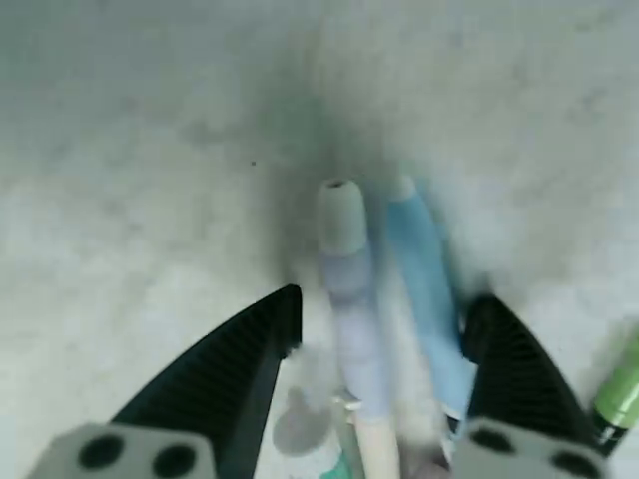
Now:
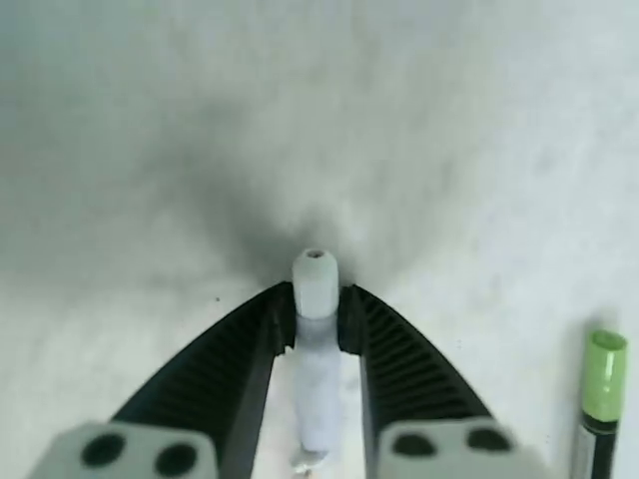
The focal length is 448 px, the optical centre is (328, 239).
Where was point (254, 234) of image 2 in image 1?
[316, 103]
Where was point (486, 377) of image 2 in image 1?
hidden
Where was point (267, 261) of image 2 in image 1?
[319, 141]
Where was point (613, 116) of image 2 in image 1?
out of view
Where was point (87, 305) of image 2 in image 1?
[109, 129]
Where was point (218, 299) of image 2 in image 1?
[253, 168]
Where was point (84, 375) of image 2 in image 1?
[84, 209]
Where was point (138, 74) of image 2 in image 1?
out of view
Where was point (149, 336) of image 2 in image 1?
[167, 186]
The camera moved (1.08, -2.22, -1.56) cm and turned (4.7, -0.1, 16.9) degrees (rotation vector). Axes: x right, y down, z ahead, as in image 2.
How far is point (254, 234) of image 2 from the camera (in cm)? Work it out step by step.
In image 1: (316, 103)
Lens distortion: small
Corrected for the turn = (316, 103) rotated by (-4.7, 0.1, -16.9) degrees = (284, 151)
Parallax in y = 151 − 234 = -83 px
Pixels from centre = 151 − 239 = -88 px
Depth = (focal length × move down − pixels from centre × move ahead) / parallax = (448 × (-2.22) − (-88) × (-1.56)) / (-83) = (-994.56 − 137.28) / (-83) = -1131.84 / (-83) = 13.6 cm
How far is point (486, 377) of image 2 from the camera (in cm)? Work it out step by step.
In image 1: hidden, so can't triangulate
Depth ≈ 16.0 cm
